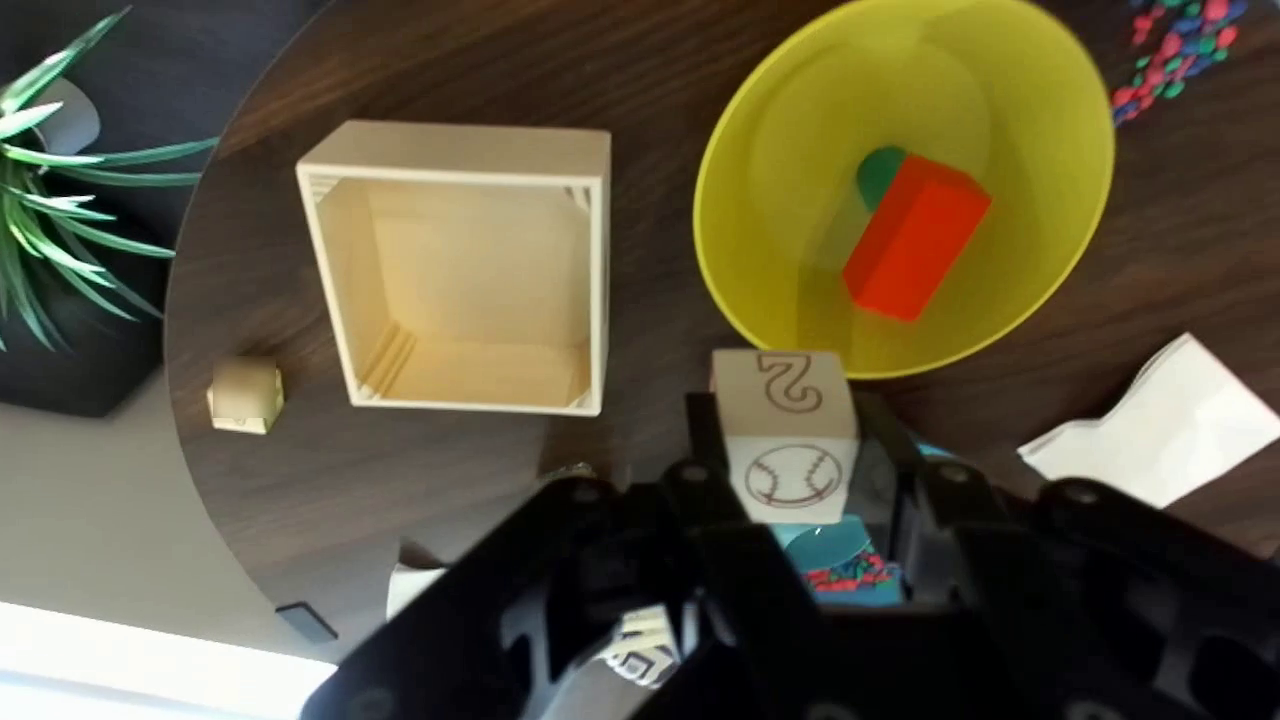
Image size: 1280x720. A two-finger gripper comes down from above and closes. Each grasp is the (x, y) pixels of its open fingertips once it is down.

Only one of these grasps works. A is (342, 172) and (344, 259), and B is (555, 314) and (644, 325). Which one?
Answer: B

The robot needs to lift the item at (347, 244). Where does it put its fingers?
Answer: [[474, 114], [479, 189]]

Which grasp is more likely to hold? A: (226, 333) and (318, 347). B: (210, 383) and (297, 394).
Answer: B

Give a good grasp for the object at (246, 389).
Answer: [[206, 364], [290, 421]]

